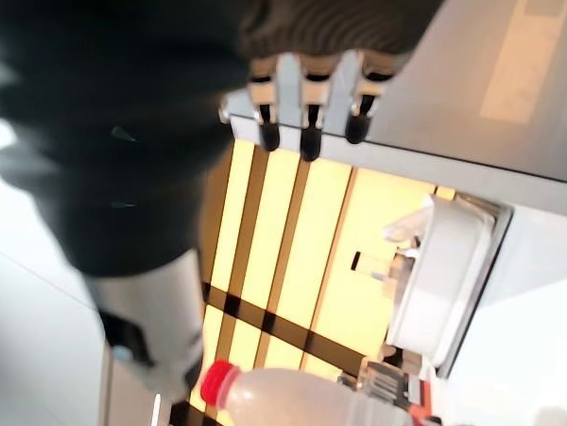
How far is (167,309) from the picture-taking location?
7.2 cm

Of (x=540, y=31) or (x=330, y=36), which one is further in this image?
(x=540, y=31)

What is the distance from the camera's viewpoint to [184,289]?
73 mm

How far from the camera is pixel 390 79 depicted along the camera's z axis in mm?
120

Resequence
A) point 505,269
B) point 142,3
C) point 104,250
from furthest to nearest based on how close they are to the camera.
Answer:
point 505,269
point 104,250
point 142,3

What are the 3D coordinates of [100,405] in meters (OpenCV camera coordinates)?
(-0.485, 0.511, 0.758)

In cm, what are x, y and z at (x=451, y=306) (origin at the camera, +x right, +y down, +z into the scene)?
(24.6, 13.7, 44.9)

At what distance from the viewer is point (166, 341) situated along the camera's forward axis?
7.6cm

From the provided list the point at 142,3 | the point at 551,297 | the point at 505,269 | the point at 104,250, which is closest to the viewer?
the point at 142,3

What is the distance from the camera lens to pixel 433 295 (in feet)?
1.50

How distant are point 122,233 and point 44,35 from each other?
0.115 ft

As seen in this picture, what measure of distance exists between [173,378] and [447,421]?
484 mm

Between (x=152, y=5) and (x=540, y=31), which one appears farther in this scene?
(x=540, y=31)

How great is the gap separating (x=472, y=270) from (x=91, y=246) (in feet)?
1.59

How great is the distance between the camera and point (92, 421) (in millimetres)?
777

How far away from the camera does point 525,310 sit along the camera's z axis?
29.8cm

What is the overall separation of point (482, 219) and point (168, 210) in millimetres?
485

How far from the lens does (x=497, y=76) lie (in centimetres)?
30.4

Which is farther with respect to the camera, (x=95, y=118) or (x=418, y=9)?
(x=418, y=9)

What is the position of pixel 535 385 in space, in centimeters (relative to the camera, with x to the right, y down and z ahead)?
(20.2, 13.9, 24.4)

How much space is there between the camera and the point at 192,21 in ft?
0.15

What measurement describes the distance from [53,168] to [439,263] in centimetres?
48.8

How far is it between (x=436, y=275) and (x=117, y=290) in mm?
473
